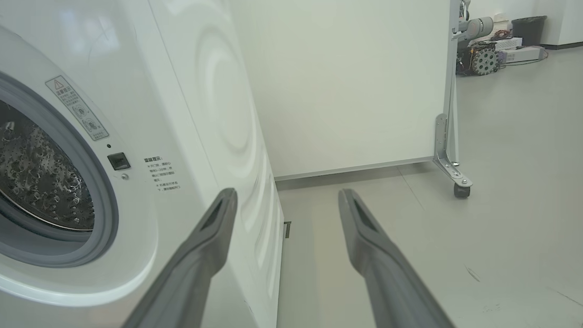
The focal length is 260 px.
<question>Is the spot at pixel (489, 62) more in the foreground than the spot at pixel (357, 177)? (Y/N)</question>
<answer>N</answer>
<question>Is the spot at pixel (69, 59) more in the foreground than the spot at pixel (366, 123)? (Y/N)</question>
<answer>Y</answer>
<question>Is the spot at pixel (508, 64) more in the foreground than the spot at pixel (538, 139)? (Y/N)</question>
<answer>N</answer>
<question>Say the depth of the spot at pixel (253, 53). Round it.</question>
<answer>Around 33 inches</answer>
